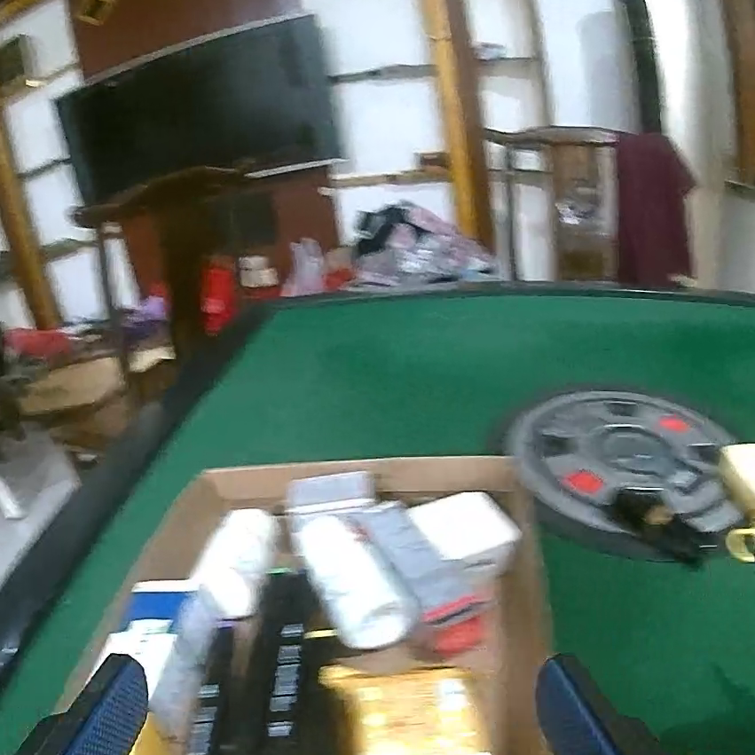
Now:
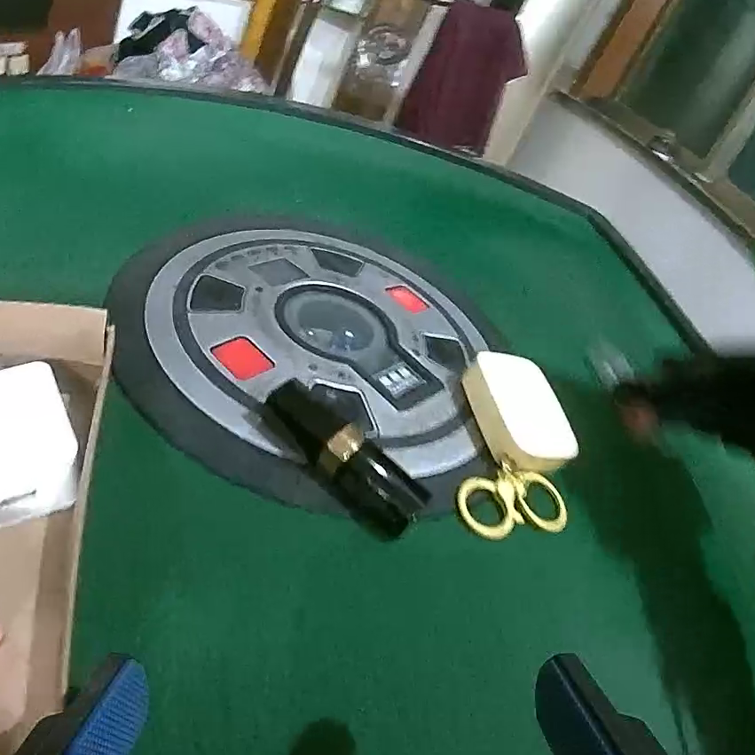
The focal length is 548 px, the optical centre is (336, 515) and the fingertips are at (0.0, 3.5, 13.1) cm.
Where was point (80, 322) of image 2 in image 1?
[491, 467]
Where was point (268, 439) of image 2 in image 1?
[610, 524]
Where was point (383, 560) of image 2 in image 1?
[694, 582]
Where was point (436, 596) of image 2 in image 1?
[729, 599]
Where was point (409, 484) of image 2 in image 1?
[702, 537]
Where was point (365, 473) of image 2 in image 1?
[676, 533]
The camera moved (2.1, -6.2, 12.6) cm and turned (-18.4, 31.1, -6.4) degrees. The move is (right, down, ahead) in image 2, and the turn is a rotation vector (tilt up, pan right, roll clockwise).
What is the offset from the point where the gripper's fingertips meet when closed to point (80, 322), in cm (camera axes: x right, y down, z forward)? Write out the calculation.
In image 1: (491, 467)
Lens distortion: too large to triangulate
Depth by eye ≈ 17.0 cm
Right of the camera ≈ -9.1 cm
Down from the camera ≈ -6.8 cm
From the fingertips = (right, down, depth) − fingertips = (-9.1, -6.8, 17.0) − (0.0, 3.5, 13.1) = (-9.1, -10.3, 3.9) cm
Would closing now pinch that exact spot? no
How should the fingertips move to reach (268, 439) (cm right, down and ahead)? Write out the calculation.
In image 1: (610, 524)
Lens distortion: too large to triangulate
Depth by eye ≈ 21.4 cm
Right of the camera = (x − centre x) × depth ÷ focal length = (268 − 336) × 21.4 ÷ 548 = -2.7 cm
Down from the camera = (y − centre y) × depth ÷ focal length = (439 − 515) × 21.4 ÷ 548 = -3.0 cm
From the fingertips = (right, down, depth) − fingertips = (-2.7, -3.0, 21.4) − (0.0, 3.5, 13.1) = (-2.7, -6.5, 8.3) cm
Would closing now pinch that exact spot? no
